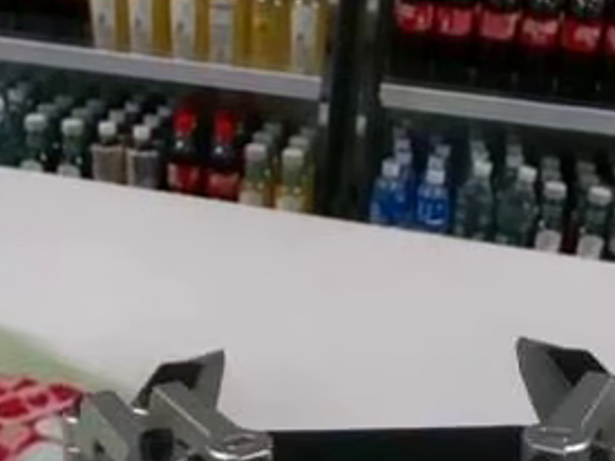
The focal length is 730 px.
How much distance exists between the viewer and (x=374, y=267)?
55.3 cm

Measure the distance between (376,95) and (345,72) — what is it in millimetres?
79

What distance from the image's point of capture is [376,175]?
4.429 ft

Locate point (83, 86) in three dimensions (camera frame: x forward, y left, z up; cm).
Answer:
(161.2, 48.3, 31.4)

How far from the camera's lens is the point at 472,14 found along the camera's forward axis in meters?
1.223

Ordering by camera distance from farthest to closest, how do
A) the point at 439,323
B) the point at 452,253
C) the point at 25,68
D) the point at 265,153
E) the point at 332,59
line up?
the point at 25,68
the point at 265,153
the point at 332,59
the point at 452,253
the point at 439,323

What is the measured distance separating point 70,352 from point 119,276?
0.086m

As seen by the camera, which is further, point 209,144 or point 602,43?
point 209,144

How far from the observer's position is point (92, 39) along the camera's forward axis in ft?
4.419

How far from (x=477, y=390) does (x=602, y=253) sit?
1.001 metres

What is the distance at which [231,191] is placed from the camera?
4.604ft

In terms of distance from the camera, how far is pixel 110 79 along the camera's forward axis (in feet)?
5.291

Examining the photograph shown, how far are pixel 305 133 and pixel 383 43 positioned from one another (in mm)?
296

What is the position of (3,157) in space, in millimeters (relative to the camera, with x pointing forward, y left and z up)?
(1463, 591, 143)

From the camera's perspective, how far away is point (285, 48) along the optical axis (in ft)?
4.259

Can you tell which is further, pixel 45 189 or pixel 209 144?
pixel 209 144

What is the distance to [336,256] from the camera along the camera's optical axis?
0.563 metres

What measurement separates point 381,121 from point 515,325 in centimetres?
86.7

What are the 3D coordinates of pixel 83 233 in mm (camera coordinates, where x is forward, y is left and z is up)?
(568, 168, -2)

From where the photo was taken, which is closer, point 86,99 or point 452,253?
point 452,253

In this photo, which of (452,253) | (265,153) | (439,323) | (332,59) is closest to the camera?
(439,323)

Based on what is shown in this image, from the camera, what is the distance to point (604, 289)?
546 mm

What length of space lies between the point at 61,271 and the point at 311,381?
0.200 m
